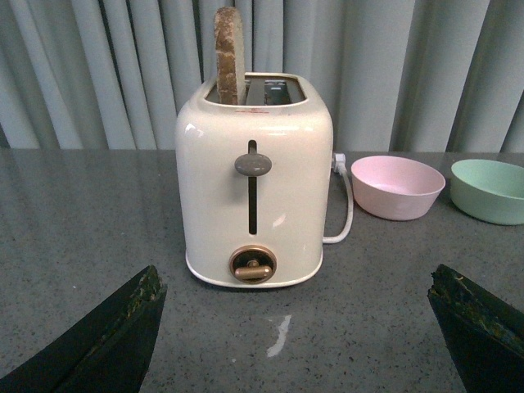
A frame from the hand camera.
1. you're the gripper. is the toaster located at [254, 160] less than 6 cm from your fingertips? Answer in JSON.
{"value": false}
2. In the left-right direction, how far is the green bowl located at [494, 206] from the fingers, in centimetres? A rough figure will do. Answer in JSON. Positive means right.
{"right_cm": 27}
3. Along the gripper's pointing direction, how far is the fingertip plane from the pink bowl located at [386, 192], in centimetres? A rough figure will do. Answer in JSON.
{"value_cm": 26}
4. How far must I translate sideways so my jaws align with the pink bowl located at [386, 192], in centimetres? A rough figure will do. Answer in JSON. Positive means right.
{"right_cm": 14}
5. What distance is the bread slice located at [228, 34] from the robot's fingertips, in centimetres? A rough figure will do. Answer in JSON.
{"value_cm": 24}
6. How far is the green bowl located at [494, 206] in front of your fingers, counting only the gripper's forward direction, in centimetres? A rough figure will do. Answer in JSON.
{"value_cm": 26}
